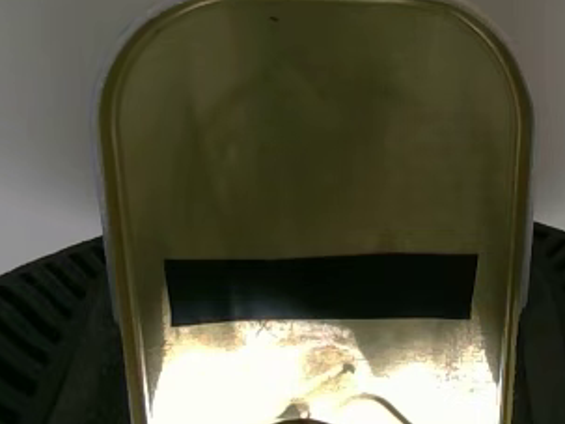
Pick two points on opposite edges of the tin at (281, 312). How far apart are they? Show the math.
Real size ≈ 5.3 cm
Edge pixels: (114, 312), (521, 312)
Size in the image = 521 - 114 = 407 px
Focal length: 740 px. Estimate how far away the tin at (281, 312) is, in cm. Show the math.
Distance from the camera = focal length × real size / size in the image = 740 × 5.3 / 407 = 9.6 cm
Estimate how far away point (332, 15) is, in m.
0.09
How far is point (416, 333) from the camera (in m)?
0.10
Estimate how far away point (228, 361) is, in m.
0.10
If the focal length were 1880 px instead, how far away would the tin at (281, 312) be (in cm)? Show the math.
Distance from the camera = focal length × real size / size in the image = 1880 × 5.3 / 407 = 24.5 cm
